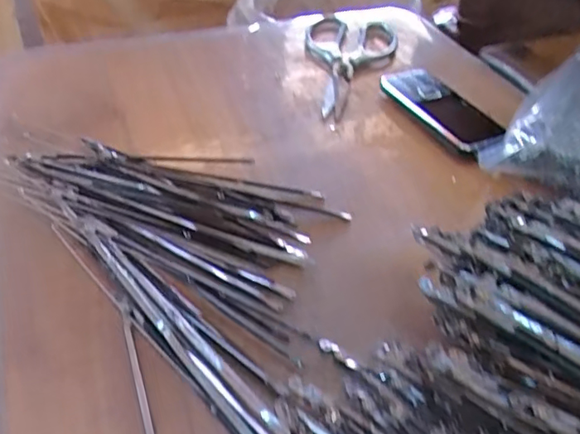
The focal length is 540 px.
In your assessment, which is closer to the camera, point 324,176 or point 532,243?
point 532,243

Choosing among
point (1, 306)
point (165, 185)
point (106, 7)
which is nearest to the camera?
point (1, 306)

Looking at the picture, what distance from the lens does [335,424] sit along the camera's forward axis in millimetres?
250

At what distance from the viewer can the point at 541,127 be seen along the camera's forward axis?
1.294 ft

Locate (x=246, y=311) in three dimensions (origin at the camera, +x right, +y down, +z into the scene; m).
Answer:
(-0.025, 0.054, 0.309)

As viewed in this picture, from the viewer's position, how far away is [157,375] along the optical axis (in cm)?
27.7

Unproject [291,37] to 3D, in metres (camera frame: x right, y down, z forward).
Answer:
(0.001, -0.197, 0.593)

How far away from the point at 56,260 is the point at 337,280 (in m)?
0.17

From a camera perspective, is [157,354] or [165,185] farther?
[165,185]

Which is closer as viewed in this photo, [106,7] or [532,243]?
[532,243]

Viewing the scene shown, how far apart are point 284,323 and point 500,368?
118 mm

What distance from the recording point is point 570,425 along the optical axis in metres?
0.22

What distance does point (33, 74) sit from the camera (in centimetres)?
51.0

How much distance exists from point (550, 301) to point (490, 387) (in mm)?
47

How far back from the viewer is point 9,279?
0.32 m

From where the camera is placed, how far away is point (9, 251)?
334 millimetres

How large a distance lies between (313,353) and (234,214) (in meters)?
0.12

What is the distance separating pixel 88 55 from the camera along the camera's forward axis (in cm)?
52.6

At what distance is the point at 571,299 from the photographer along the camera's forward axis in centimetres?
23.9

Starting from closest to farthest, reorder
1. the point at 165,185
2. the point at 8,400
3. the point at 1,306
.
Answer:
the point at 8,400, the point at 1,306, the point at 165,185

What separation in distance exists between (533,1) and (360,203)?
529 mm

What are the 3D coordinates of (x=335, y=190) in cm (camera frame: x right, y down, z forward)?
(3.3, -1.9, 39.8)

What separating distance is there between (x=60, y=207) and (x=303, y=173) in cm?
17.2
